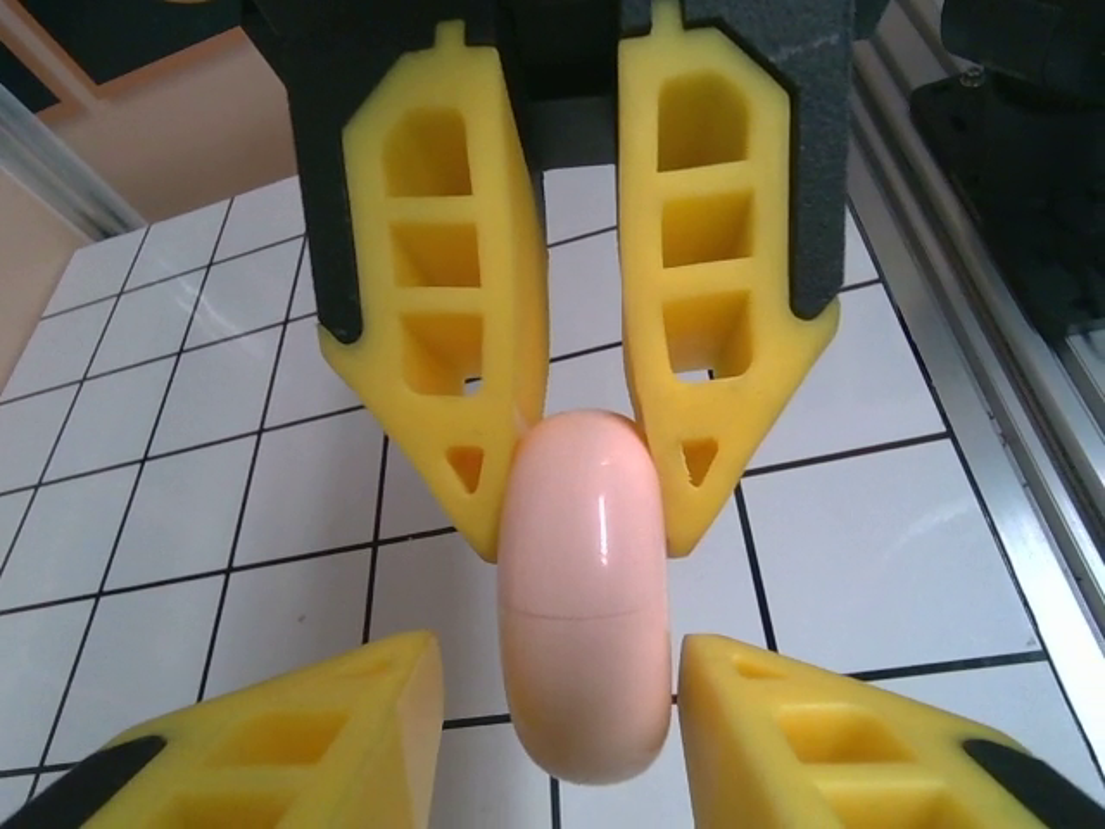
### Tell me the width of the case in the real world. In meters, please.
approx. 0.020 metres

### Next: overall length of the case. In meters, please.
approx. 0.046 metres

